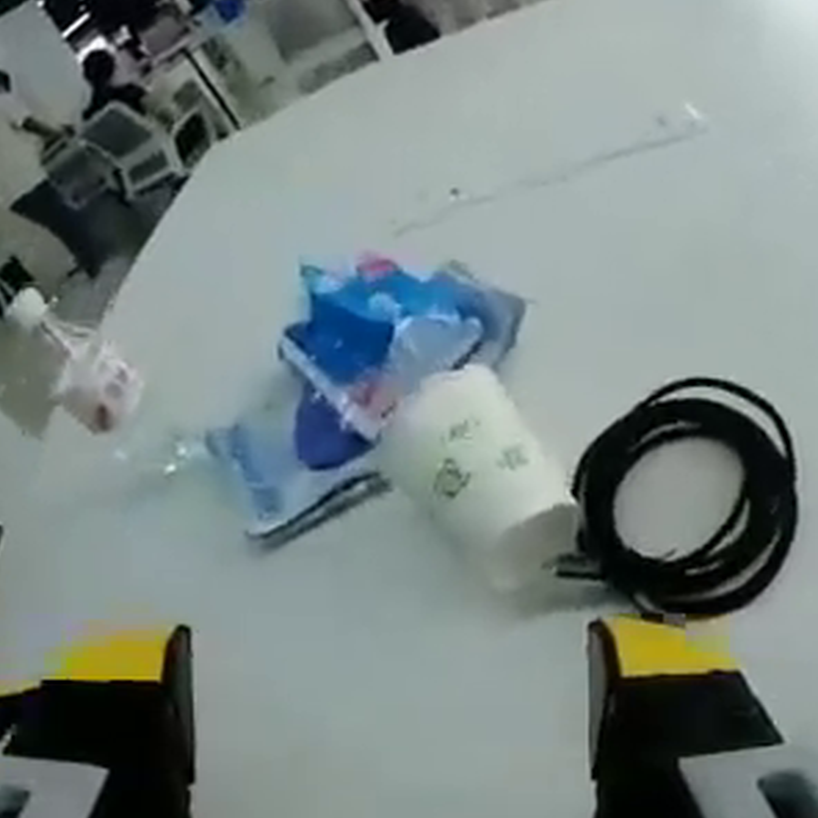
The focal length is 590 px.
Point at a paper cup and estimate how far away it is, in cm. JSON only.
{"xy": [460, 449], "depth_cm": 24.3}
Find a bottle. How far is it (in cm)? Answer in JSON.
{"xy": [95, 385], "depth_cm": 36.4}
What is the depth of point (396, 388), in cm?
32.7
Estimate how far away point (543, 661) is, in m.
0.221
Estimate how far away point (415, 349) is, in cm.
32.4
